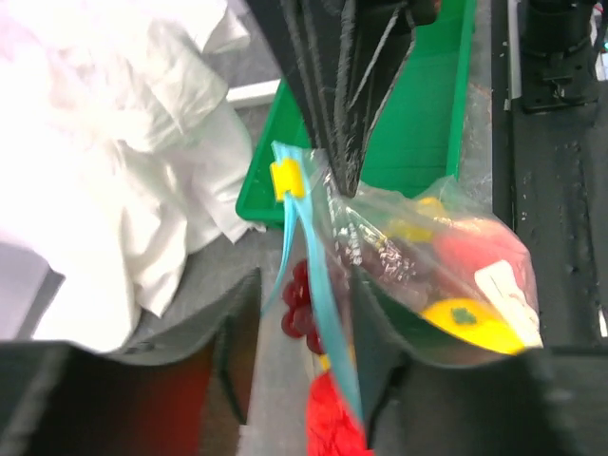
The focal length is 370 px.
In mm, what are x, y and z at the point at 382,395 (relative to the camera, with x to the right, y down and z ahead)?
(17, 38, 85)

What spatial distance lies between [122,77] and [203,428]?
0.31 metres

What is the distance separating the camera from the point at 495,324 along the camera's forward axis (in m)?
0.19

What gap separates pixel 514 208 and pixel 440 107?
16.3 centimetres

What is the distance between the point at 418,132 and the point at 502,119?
94 millimetres

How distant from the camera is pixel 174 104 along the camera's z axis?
11.85 inches

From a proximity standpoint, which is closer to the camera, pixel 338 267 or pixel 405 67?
pixel 338 267

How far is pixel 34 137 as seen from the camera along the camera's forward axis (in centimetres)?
32.9

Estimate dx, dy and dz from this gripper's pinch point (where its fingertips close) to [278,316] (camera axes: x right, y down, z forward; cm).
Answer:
(-3.3, 8.1, 27.7)

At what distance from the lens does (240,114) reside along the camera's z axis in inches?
24.42

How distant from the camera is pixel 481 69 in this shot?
469 millimetres

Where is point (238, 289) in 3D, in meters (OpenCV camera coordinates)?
(-0.023, 0.019, 0.120)

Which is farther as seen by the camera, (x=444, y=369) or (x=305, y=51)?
(x=305, y=51)

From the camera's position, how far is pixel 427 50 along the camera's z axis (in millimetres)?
515

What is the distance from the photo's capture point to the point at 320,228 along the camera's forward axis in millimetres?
144

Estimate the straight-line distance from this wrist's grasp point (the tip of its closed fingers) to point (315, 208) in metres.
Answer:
0.03

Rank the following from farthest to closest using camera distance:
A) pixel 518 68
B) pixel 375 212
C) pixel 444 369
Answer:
1. pixel 518 68
2. pixel 375 212
3. pixel 444 369

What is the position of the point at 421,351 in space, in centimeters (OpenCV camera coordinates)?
(2.2, 2.4, 7.2)

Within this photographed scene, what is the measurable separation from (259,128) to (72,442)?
0.58 meters

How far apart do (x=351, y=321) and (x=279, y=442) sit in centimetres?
28.7

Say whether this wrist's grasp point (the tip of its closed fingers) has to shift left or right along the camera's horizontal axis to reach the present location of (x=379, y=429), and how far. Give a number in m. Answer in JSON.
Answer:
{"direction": "right", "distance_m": 0.018}

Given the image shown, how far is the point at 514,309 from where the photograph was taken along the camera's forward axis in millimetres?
192

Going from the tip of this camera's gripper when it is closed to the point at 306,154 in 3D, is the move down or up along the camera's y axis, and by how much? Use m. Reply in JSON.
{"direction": "up", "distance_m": 0.049}

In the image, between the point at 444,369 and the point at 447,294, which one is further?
the point at 447,294

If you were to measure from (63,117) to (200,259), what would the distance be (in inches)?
9.78

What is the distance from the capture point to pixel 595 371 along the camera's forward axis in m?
0.03

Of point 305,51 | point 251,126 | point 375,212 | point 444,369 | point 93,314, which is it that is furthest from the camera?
point 251,126
